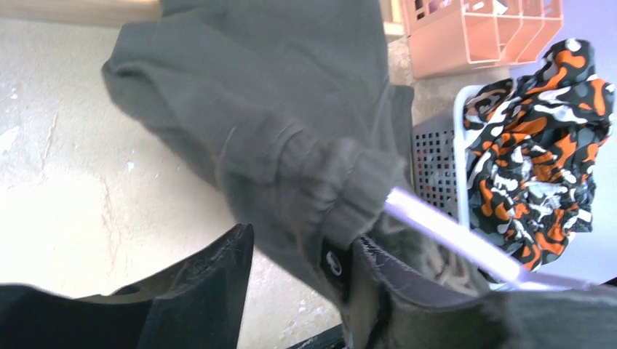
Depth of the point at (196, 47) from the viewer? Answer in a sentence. The distance from the camera to the point at (196, 47) is 0.223 meters.
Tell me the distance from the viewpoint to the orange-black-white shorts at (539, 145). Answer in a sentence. Relative to the camera, the orange-black-white shorts at (539, 145) sits at a depth of 0.388 meters.
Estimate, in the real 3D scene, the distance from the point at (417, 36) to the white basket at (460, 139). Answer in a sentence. Taking depth into account, the point at (417, 36) and the white basket at (460, 139) are 0.187 meters apart.
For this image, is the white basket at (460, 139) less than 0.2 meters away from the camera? no
